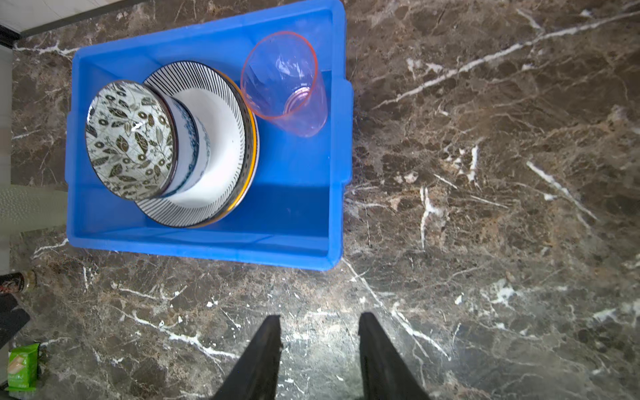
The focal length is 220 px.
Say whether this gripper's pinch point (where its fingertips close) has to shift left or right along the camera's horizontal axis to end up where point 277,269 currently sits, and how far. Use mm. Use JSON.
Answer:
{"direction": "left", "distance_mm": 61}

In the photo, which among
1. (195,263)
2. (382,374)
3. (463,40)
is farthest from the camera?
(195,263)

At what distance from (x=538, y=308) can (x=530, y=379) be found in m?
0.075

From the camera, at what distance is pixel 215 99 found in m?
0.304

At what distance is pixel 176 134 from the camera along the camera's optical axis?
226 millimetres

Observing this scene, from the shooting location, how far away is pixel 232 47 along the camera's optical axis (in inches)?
10.54

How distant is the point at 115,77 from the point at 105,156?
0.153 meters

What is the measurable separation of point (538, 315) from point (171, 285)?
1.649 ft

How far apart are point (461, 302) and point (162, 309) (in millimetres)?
449

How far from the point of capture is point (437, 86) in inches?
10.92

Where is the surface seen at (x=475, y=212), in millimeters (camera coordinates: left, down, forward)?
(-183, 16, 265)

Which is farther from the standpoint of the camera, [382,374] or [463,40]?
[463,40]

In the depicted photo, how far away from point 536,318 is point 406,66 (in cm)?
31.4

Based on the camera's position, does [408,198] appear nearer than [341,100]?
No

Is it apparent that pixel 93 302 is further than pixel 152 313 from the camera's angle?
Yes

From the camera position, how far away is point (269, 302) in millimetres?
327

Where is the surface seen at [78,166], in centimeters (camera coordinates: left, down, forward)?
(31.9, -3.9, 29.6)

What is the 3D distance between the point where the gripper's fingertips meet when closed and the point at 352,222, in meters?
0.211

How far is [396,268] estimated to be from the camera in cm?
28.5

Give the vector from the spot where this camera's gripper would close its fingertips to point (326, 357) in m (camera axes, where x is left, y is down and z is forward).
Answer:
(-0.009, 0.153, 0.211)

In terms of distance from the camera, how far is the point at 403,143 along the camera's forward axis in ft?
0.938

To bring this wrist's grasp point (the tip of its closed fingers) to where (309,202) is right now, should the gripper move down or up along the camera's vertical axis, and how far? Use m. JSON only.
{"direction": "up", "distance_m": 0.045}

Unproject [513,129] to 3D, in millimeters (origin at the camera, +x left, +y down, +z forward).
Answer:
(-221, -73, 257)

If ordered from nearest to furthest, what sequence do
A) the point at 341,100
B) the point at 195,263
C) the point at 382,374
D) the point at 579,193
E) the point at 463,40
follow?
1. the point at 382,374
2. the point at 341,100
3. the point at 579,193
4. the point at 463,40
5. the point at 195,263

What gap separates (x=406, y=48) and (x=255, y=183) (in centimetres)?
26.3

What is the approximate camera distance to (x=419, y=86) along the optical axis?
282 mm

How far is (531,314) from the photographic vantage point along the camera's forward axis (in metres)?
0.249
